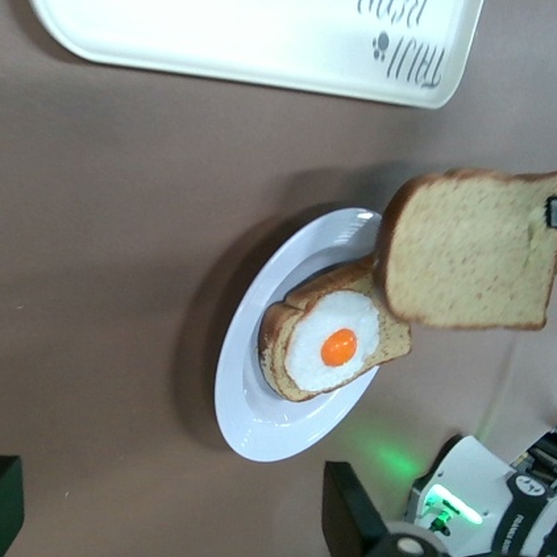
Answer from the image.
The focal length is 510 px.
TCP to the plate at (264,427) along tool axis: 24.4 cm.
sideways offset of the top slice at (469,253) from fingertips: Right by 20.1 cm.
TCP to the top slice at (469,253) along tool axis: 21.1 cm.
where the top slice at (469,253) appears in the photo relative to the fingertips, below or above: Above.
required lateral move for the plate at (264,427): Right.
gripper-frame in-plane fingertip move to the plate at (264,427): Right by 5.7 cm, down by 6.6 cm.
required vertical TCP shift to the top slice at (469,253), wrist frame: Up by 7.5 cm.
